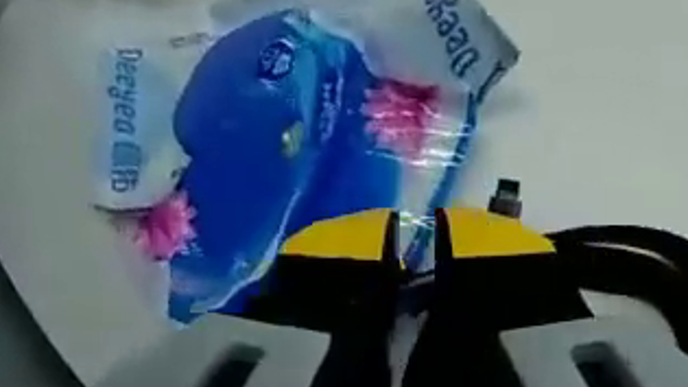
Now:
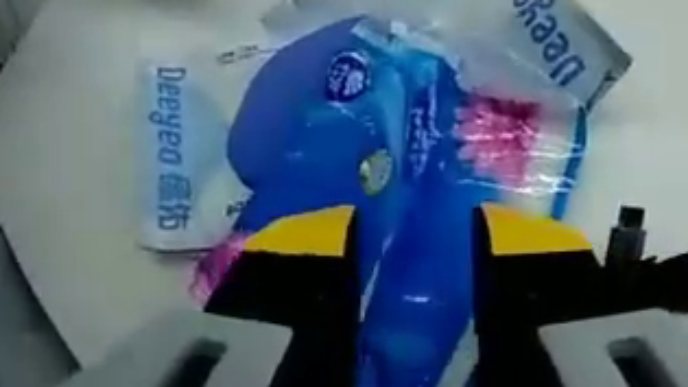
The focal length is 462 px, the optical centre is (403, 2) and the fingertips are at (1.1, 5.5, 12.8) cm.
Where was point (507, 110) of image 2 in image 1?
[410, 92]
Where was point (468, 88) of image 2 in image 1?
[378, 73]
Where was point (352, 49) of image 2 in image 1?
[283, 35]
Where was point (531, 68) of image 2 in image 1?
[435, 58]
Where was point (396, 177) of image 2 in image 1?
[306, 143]
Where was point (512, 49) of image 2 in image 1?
[420, 41]
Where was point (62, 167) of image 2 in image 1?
[26, 140]
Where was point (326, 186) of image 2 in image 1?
[253, 153]
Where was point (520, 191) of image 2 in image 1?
[417, 163]
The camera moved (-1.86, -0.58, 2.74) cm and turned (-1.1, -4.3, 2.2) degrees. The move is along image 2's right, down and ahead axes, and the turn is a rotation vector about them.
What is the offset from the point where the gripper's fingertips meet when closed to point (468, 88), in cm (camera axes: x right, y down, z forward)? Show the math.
Same point in image 1: (378, 73)
Lens distortion: small
Corrected for the turn = (378, 73) rotated by (1.1, 4.3, -2.2) degrees = (415, 64)
Disparity in x = 415 - 468 = -53 px
Pixels from centre = 415 - 403 = 12 px
Depth = (focal length * move right - pixels from centre * move ahead) / disparity = (462 * (-1.86) - 12 * 2.74) / (-53) = (-859.32 - 32.88) / (-53) = -892.2 / (-53) = 16.8 cm
Right of the camera = (x - centre x) * depth / focal length = (468 - 403) * 16.8 / 462 = 2.4 cm
Down from the camera = (y - centre y) * depth / focal length = (88 - 2) * 16.8 / 462 = 3.1 cm
From the fingertips = (right, down, depth) - fingertips = (2.4, 3.1, 16.8) - (1.1, 5.5, 12.8) = (1.3, -2.4, 4.0) cm
Is that point where the fingertips would close? no
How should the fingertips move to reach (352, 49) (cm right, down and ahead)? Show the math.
Same point in image 1: (283, 35)
Lens distortion: too large to triangulate
Depth: about 18.5 cm
Right of the camera = (x - centre x) * depth / focal length = (352 - 403) * 18.5 / 462 = -2.0 cm
Down from the camera = (y - centre y) * depth / focal length = (49 - 2) * 18.5 / 462 = 1.9 cm
From the fingertips = (right, down, depth) - fingertips = (-2.0, 1.9, 18.5) - (1.1, 5.5, 12.8) = (-3.1, -3.6, 5.7) cm
Is that point where the fingertips would close? no
